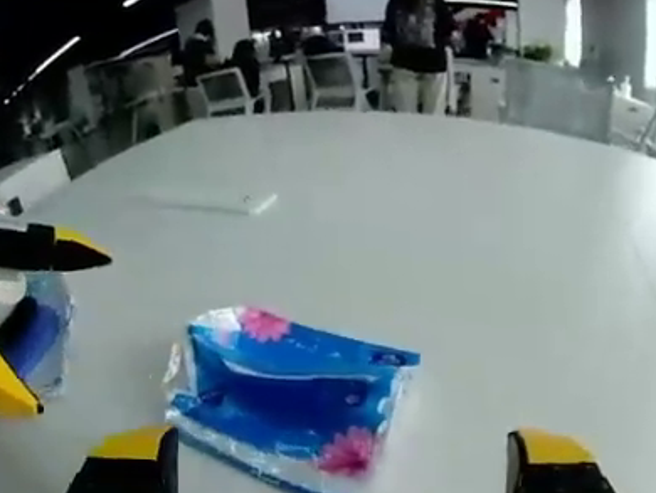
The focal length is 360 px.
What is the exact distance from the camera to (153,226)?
44.0 cm

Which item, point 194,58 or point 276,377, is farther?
point 194,58

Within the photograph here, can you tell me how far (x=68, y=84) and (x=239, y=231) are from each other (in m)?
5.12

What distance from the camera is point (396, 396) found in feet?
0.52

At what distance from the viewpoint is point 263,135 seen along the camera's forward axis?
78.4cm

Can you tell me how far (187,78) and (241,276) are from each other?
11.526 ft

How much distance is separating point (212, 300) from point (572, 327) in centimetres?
29.4

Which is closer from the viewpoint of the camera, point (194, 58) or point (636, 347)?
point (636, 347)

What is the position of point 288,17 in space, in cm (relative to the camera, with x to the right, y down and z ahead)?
(-43.1, -246.9, 323.6)

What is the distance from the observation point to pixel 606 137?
123.3cm

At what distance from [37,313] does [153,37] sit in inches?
212.62

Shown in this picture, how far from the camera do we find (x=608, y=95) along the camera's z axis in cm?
119.2

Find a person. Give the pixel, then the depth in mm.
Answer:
(416, 29), 2102 mm

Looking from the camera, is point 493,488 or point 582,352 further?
point 582,352

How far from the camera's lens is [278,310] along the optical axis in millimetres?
273

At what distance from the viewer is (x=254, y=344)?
23.1cm

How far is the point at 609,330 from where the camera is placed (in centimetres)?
20.8

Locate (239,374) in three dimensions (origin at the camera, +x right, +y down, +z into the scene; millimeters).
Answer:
(-50, 71, 186)
